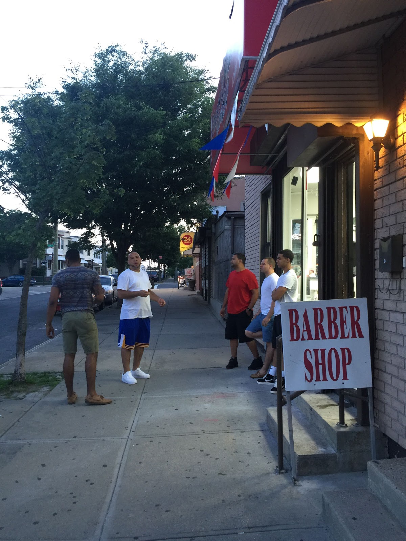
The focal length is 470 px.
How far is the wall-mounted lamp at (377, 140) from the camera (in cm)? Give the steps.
Edge pixels: (367, 122), (380, 168)
True size ≈ 35.5 cm
Apparent size = √((380 − 367)² + (168 − 122)²) = 48 px
Distance from the camera = focal length × true size ÷ apparent size = 470 × 35.5 ÷ 48 = 347.6 cm
